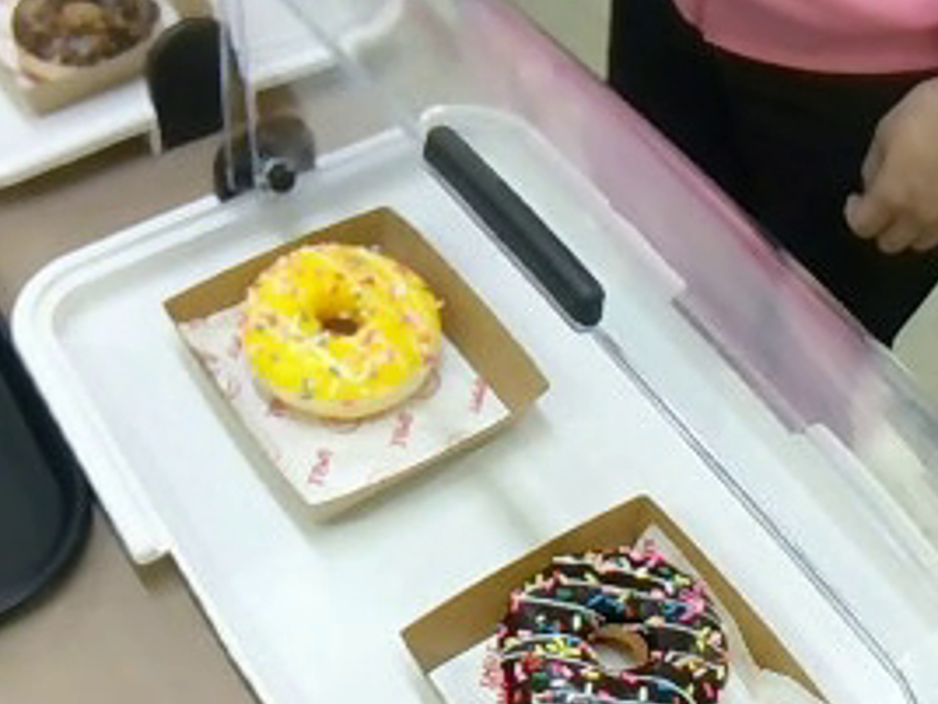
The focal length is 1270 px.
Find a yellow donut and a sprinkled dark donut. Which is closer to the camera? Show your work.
Yellow donut: at (344, 327), depth: about 60.4 cm
Sprinkled dark donut: at (624, 600), depth: about 50.2 cm
Comparison: 50.2 < 60.4
Answer: sprinkled dark donut
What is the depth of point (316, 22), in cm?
54.1
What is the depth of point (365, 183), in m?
0.68
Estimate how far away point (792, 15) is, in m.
0.77
